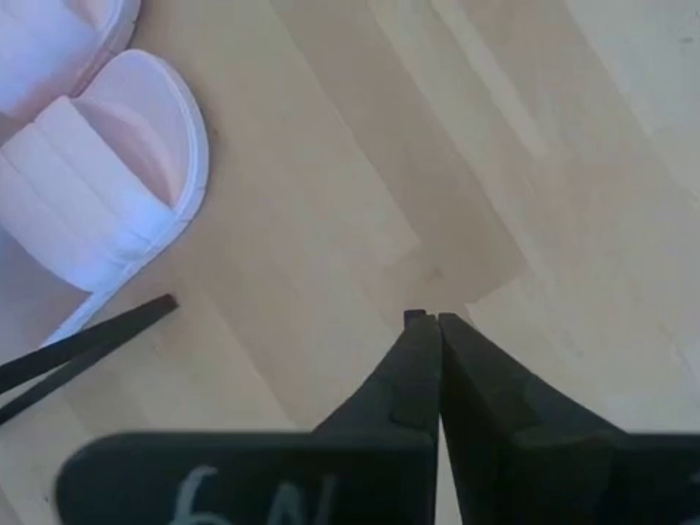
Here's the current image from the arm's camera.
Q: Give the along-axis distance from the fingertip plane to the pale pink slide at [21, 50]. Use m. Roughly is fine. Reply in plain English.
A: Along the gripper's pointing direction, the pale pink slide at [21, 50] lies ahead of the fingertips by 0.19 meters.
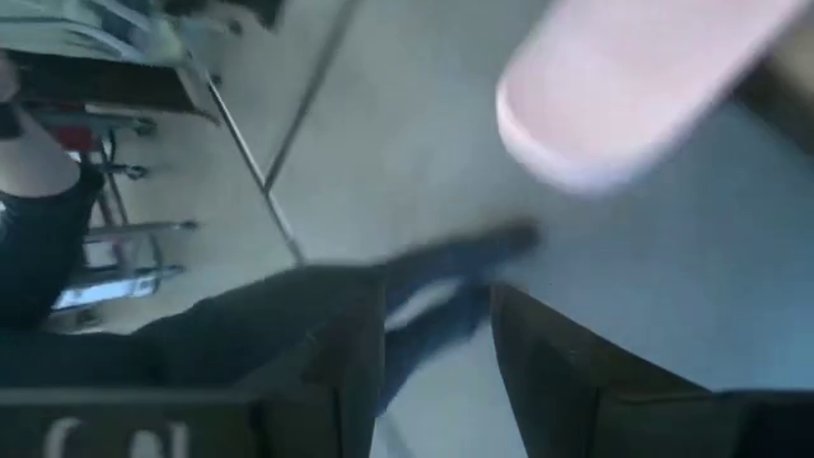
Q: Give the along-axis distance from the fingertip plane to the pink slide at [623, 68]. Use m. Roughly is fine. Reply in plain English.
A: Along the gripper's pointing direction, the pink slide at [623, 68] lies ahead of the fingertips by 0.10 meters.
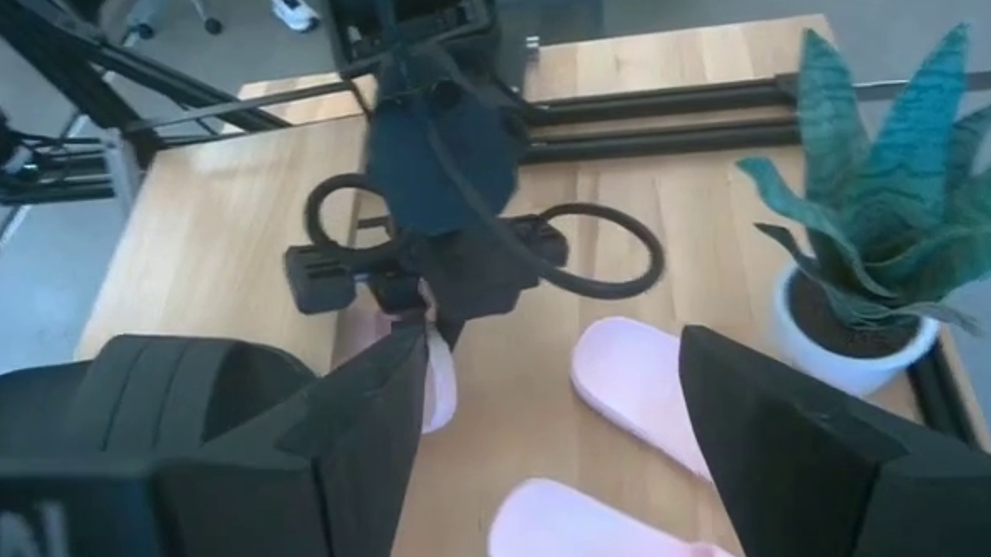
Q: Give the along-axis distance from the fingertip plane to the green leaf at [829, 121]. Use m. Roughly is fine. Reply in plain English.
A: Along the gripper's pointing direction, the green leaf at [829, 121] lies ahead of the fingertips by 0.23 meters.
